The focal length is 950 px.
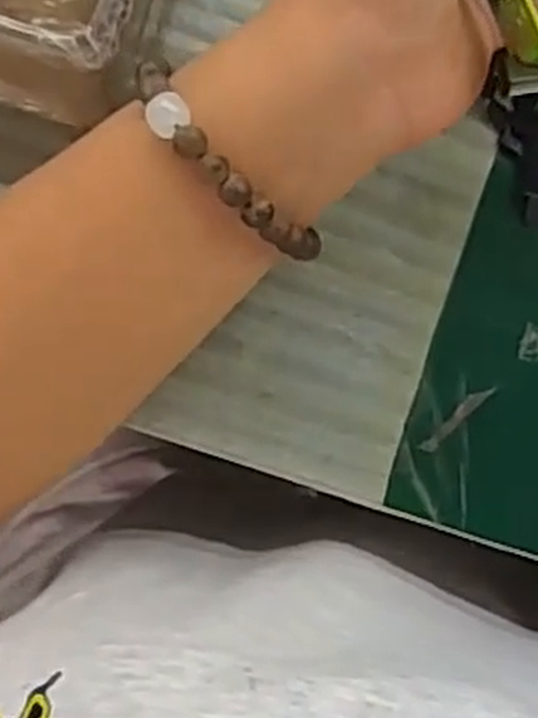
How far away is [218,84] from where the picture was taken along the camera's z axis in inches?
8.64

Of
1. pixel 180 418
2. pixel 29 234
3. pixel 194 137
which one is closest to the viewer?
pixel 194 137

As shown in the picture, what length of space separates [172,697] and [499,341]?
0.15 metres

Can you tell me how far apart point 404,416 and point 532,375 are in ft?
0.14

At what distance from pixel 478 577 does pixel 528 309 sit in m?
0.11

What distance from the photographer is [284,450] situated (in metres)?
0.31

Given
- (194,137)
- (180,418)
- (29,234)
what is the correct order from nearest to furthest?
(194,137), (29,234), (180,418)

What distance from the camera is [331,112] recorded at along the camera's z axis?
0.22 metres

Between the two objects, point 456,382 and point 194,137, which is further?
point 456,382

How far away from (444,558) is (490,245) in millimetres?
128

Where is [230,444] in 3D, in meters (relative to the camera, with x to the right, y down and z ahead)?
(-0.012, 0.026, 0.304)

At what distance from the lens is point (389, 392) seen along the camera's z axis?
30.8 cm

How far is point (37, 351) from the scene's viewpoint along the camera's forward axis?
0.25 m

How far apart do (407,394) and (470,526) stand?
46mm

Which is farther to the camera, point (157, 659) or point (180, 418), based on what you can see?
point (180, 418)

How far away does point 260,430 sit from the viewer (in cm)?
30.4

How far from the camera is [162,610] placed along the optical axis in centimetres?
25.4

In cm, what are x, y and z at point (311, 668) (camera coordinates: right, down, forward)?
(1.0, 7.2, 23.2)

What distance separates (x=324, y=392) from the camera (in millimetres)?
306

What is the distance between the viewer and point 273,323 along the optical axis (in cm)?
30.2

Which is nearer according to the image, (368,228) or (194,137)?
(194,137)

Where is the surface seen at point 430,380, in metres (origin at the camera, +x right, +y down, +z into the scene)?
(0.052, 0.006, 0.308)

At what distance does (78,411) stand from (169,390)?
0.04 m
